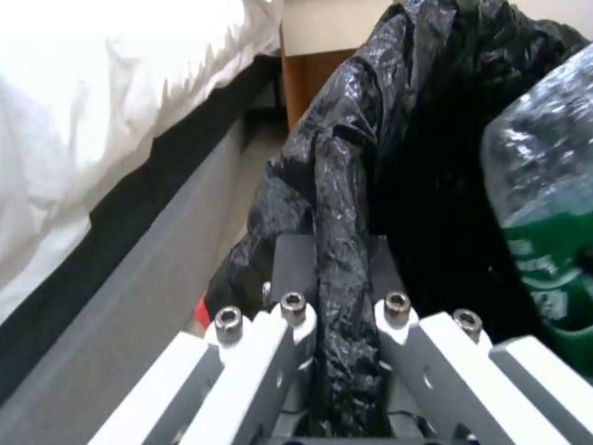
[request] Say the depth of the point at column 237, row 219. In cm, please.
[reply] 96.0 centimeters
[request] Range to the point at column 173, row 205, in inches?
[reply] 25.9 inches
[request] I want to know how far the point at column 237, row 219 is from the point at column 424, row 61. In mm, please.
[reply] 862 millimeters
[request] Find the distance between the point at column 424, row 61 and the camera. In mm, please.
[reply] 130 millimeters
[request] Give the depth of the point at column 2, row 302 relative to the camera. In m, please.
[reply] 0.340 meters
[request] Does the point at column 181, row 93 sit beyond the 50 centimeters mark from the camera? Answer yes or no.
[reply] yes
